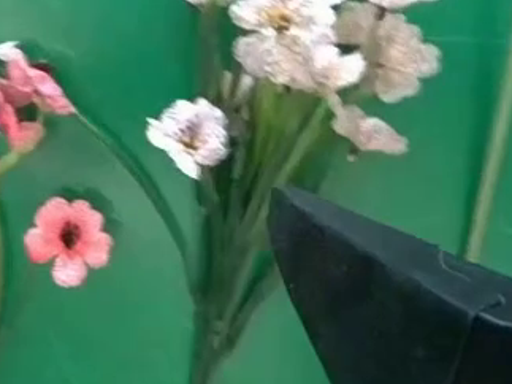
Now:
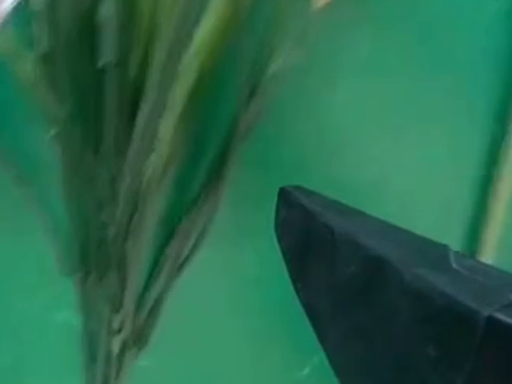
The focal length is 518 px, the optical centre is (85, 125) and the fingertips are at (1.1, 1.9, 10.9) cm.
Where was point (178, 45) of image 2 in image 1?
[272, 171]
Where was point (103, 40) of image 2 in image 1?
[234, 164]
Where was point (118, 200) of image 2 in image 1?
[232, 250]
